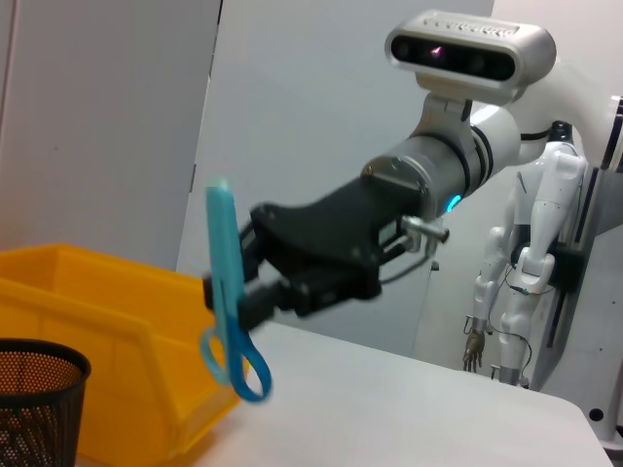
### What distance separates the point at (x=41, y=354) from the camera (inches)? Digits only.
14.9

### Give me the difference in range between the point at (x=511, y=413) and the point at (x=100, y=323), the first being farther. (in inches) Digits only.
11.1

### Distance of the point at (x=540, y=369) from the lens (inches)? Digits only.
78.0

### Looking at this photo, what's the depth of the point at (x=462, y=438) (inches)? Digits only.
23.9

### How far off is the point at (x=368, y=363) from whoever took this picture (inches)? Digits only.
30.4

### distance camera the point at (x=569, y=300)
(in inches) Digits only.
76.4

